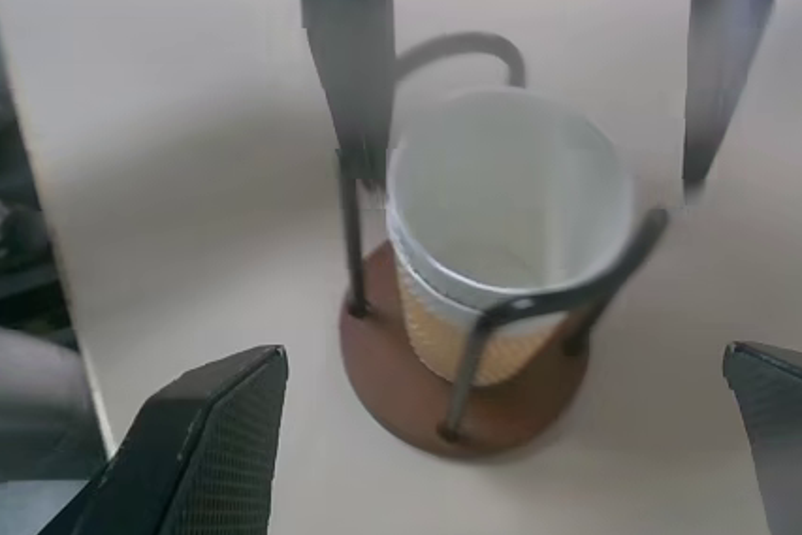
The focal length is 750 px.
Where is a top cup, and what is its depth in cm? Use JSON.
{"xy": [511, 194], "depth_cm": 26.8}
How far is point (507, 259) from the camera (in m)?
0.294
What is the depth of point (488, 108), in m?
0.239
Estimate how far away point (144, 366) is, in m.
0.305
